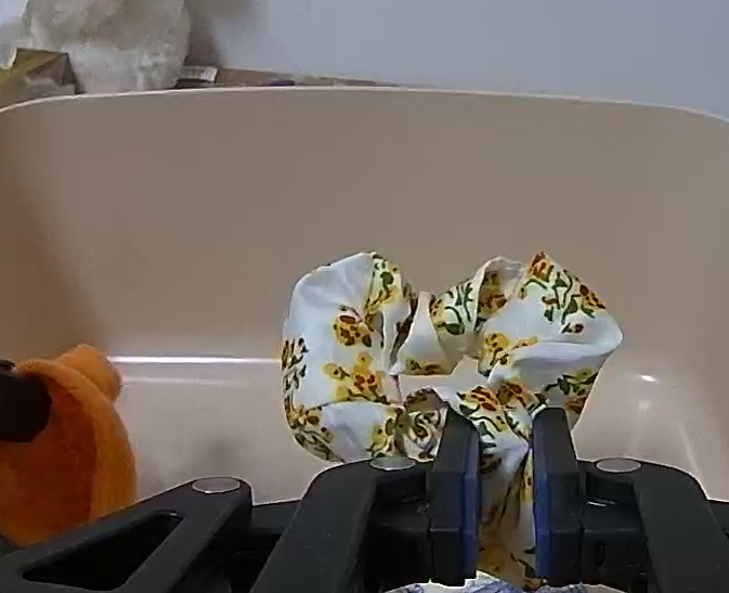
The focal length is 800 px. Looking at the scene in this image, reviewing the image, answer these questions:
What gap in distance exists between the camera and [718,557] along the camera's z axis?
71 millimetres

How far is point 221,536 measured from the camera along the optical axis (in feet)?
0.277

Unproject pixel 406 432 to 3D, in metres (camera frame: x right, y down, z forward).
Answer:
(0.007, 0.023, 0.139)

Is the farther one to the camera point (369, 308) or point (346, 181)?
point (346, 181)

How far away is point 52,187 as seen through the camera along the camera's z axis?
0.304 metres

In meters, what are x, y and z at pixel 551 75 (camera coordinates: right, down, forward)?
(0.135, -0.162, 0.569)

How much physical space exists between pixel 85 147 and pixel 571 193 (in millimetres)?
185

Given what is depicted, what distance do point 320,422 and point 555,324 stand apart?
46 mm

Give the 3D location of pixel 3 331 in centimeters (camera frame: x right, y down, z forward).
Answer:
(-14.2, 1.5, 29.6)

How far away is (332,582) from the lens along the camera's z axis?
73 millimetres

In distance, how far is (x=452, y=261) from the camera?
30.8cm

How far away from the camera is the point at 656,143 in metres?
0.271

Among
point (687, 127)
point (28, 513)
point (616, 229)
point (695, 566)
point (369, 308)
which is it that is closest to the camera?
point (695, 566)

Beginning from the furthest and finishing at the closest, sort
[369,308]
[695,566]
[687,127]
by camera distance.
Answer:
[687,127], [369,308], [695,566]

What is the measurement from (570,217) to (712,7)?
12.41 inches

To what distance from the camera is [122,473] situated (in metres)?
0.216

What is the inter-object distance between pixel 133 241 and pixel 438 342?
20.0 cm

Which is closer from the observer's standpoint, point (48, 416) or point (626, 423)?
point (48, 416)

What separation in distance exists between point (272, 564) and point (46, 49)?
521 millimetres

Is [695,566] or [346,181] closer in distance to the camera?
[695,566]

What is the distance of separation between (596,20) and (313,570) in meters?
0.537

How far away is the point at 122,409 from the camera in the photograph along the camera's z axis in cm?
32.0

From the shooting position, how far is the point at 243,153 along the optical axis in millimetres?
294
